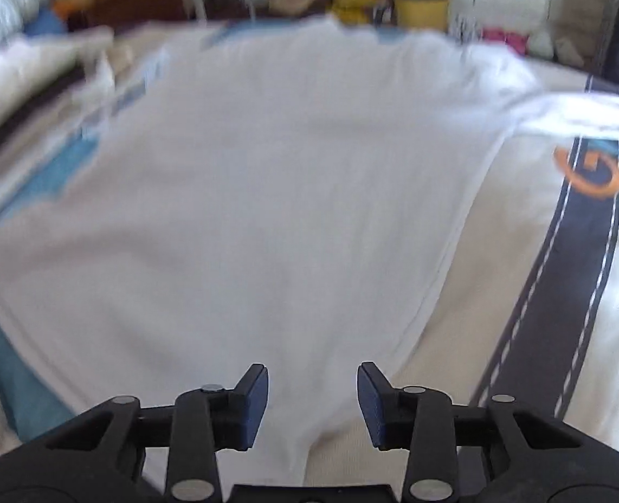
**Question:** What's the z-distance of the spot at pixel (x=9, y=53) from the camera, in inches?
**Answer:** 23.1 inches.

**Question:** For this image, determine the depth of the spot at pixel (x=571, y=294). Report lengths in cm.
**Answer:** 23.9 centimetres.

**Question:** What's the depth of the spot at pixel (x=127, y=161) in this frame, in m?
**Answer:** 0.444 metres.

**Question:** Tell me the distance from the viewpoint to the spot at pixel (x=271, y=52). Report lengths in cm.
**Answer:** 56.7 centimetres.

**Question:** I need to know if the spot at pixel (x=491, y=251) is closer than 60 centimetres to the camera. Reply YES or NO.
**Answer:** YES.

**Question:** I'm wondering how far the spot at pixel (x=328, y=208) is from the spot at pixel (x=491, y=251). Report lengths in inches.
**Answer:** 5.2 inches.

